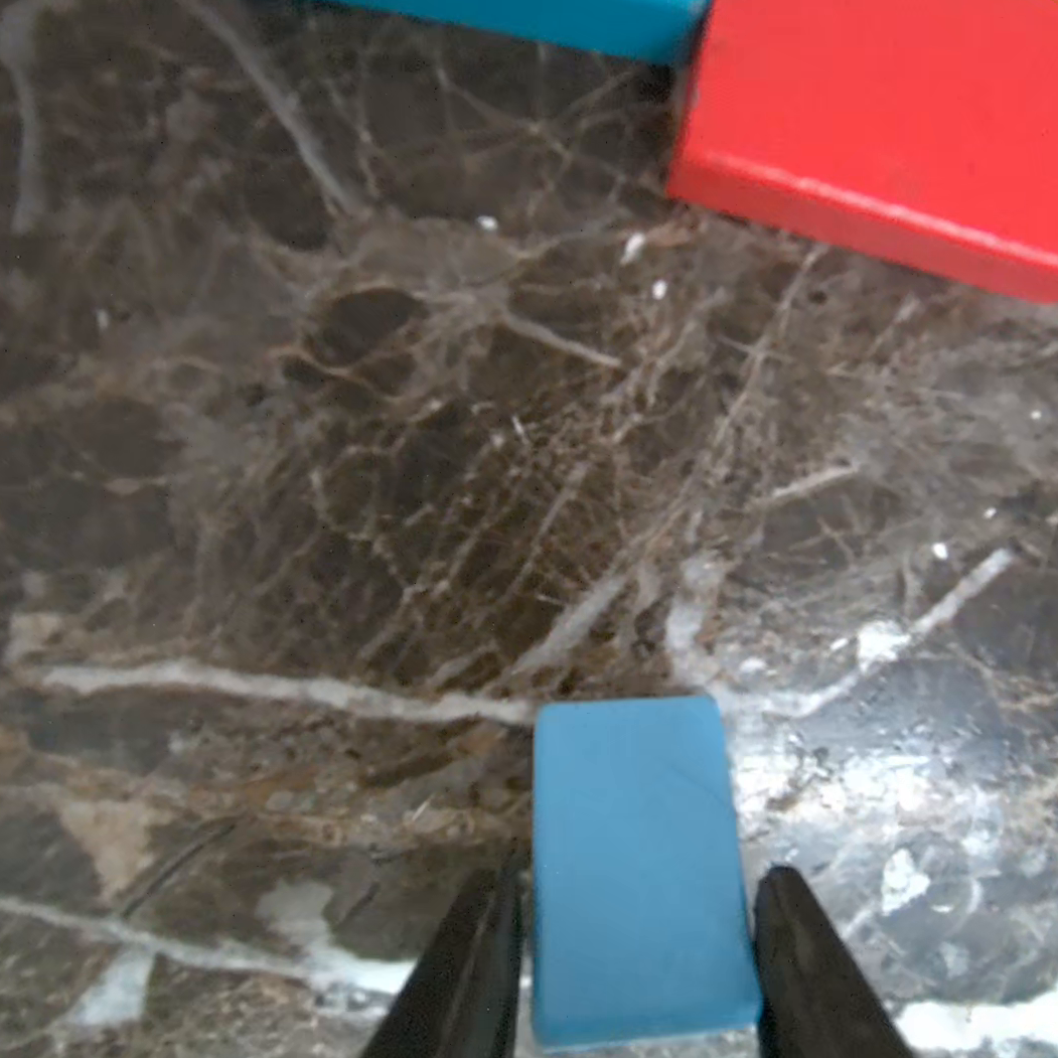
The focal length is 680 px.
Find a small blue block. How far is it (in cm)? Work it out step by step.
Pixel: (642, 947)
Endpoints: (534, 879), (741, 864)
Size in pixels = √((741 - 534)² + (879 - 864)²) = 208 px
Real size ≈ 2.7 cm
Distance from the camera = focal length · real size / size in pixels = 680 · 2.7 / 208 = 8.8 cm
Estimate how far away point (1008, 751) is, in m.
0.112
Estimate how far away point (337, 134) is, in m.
0.090
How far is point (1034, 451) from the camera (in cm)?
10.6
